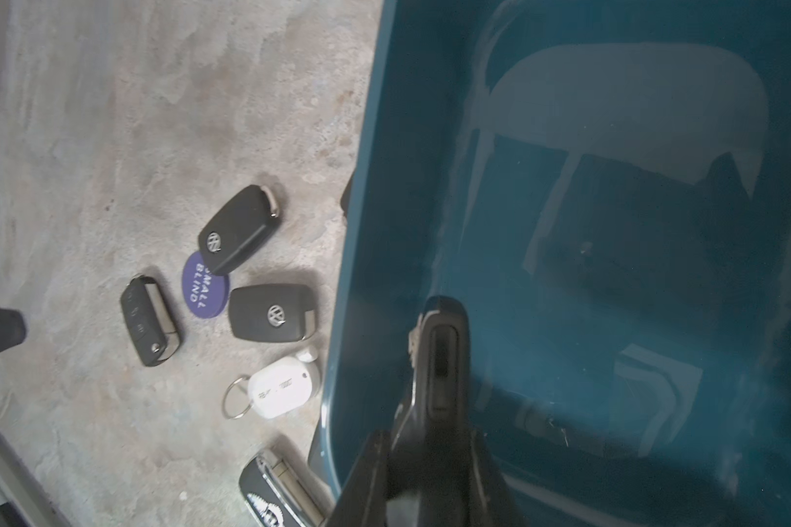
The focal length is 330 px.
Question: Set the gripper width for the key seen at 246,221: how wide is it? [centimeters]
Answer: 3.9 cm

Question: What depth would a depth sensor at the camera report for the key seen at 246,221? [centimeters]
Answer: 21.8 cm

